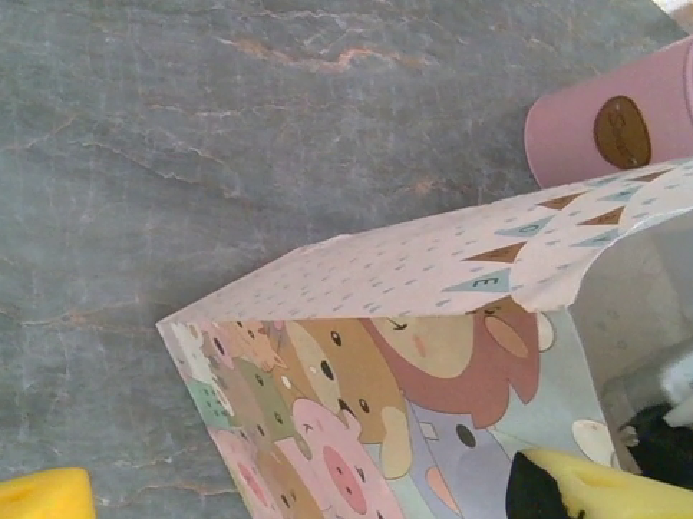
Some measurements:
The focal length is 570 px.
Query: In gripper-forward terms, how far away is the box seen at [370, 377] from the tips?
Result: Looks like 6.2 centimeters.
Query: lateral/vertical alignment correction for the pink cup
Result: Approximately 25.5 centimeters right and 0.4 centimeters up.
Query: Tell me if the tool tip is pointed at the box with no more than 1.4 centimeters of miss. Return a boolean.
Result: False
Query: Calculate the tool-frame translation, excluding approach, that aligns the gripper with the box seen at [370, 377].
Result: You'd move 2.0 centimeters right and 2.5 centimeters down.
